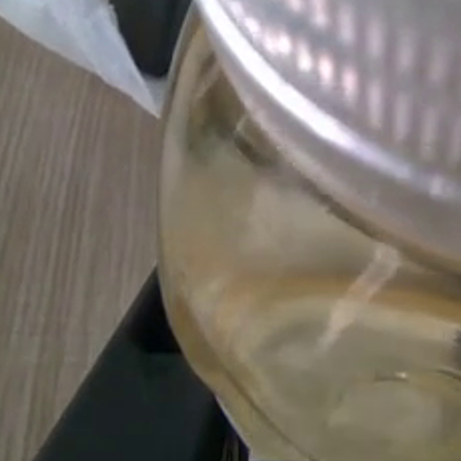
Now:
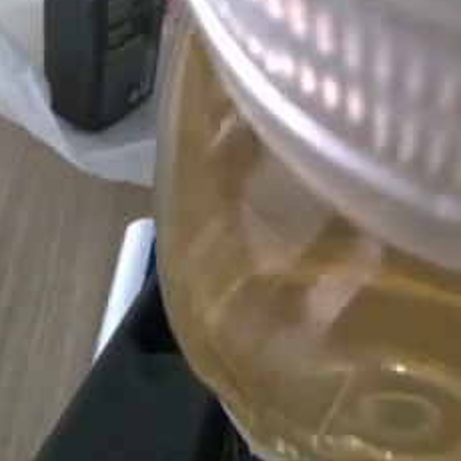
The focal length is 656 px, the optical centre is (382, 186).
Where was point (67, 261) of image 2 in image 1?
[145, 220]
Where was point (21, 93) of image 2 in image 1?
[93, 31]
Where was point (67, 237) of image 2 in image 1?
[142, 193]
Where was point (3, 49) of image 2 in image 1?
out of view
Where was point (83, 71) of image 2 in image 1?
[155, 7]
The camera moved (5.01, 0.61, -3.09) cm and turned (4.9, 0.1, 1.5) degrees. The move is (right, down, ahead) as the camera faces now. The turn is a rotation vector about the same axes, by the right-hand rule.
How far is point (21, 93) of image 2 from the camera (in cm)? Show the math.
Match in image 1: (93, 31)
Lens distortion: small
Corrected for the turn = (93, 31) rotated by (-4.9, -0.1, -1.5) degrees = (93, 97)
Parallax in x = 93 − 21 = 72 px
Pixels from centre = 93 − 382 = -289 px
Depth = (focal length × move right − pixels from centre × move ahead) ÷ parallax = (656 × 5.01 − (-289) × (-3.09)) ÷ 72 = (3286.56 − 893.01) ÷ 72 = 2393.55 ÷ 72 = 33.2 cm
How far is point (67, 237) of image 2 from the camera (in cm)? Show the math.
Match in image 1: (142, 193)
Lens distortion: small
Corrected for the turn = (142, 193) rotated by (-4.9, -0.1, -1.5) degrees = (141, 256)
Parallax in x = 141 − 67 = 74 px
Pixels from centre = 141 − 382 = -241 px
Depth = (focal length × move right − pixels from centre × move ahead) ÷ parallax = (656 × 5.01 − (-241) × (-3.09)) ÷ 74 = (3286.56 − 744.69) ÷ 74 = 2541.87 ÷ 74 = 34.3 cm
